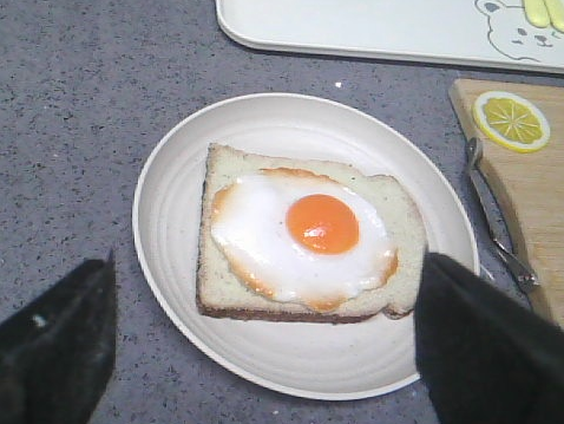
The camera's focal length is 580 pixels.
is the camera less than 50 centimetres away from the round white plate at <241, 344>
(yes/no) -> yes
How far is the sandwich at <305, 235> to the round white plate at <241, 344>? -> roughly 66 millimetres
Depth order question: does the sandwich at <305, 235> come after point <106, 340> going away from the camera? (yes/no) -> yes
